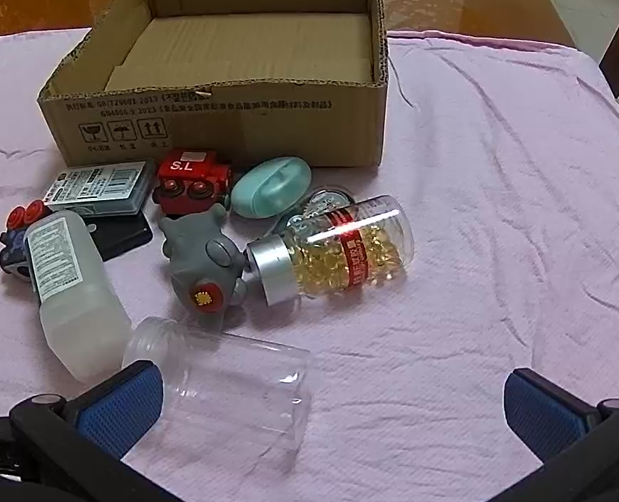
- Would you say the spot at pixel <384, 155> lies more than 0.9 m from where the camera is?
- no
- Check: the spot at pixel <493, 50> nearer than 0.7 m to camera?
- yes
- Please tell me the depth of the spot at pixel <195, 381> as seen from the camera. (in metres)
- 0.252 m
